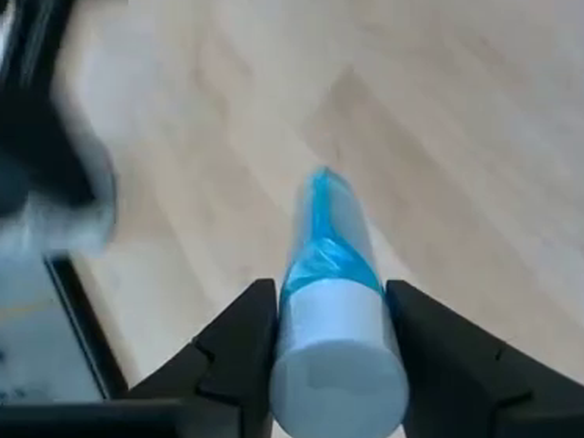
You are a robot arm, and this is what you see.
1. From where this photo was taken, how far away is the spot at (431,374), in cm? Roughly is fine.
8 cm.
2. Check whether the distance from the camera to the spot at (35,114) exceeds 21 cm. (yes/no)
No.
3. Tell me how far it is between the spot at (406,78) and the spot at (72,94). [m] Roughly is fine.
0.34 m.
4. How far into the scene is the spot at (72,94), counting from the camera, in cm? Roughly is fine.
47 cm.
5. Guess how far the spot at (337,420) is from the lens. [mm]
78 mm.
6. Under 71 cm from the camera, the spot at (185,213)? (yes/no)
Yes.
